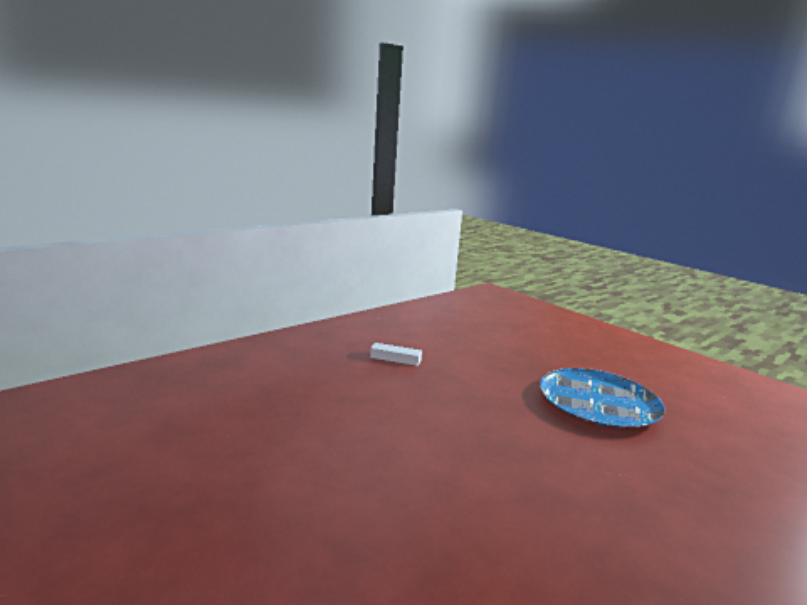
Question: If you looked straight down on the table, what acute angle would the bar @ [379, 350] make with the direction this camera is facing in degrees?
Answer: 77 deg

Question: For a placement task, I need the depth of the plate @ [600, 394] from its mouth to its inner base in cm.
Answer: 0.9 centimetres

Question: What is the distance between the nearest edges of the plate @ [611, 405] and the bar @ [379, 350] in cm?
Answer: 15.8 centimetres

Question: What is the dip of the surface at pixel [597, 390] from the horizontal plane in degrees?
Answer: 0 deg

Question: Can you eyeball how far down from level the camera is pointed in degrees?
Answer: 19 deg

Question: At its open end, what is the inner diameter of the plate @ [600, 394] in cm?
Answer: 14.0 centimetres

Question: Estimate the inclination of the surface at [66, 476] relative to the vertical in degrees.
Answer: 90 deg

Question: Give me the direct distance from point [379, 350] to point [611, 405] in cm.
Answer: 29.7 centimetres

